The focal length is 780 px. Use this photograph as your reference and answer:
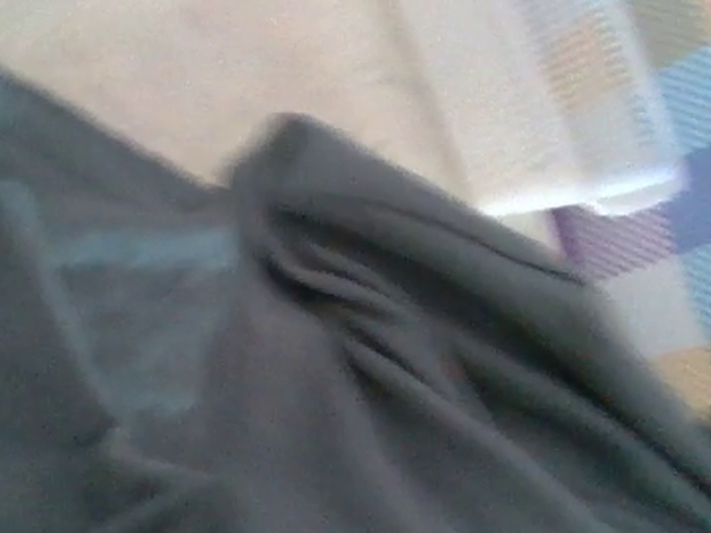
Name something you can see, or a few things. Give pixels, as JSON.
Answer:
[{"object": "t-shirt", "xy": [299, 433]}]

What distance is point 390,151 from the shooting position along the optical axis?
0.599 m

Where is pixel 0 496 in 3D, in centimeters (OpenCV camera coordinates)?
(-13.6, 8.8, 27.9)

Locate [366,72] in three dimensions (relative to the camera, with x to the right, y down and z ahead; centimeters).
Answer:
(0.7, -14.8, 61.3)

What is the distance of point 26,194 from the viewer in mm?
328

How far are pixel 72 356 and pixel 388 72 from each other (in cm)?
39.9

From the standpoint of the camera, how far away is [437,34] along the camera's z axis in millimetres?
706

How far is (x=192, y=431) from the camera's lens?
371 mm

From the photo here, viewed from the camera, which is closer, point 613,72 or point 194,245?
point 194,245

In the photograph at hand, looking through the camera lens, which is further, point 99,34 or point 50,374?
point 99,34

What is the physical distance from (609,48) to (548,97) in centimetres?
7.0

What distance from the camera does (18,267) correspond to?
31.2 centimetres

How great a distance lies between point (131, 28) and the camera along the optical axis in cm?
44.2

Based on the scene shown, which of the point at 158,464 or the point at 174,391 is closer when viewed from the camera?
the point at 158,464

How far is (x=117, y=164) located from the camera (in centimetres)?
39.6

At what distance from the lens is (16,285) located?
31.1cm

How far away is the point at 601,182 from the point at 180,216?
1.530 feet

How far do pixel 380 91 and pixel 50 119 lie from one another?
30.3cm
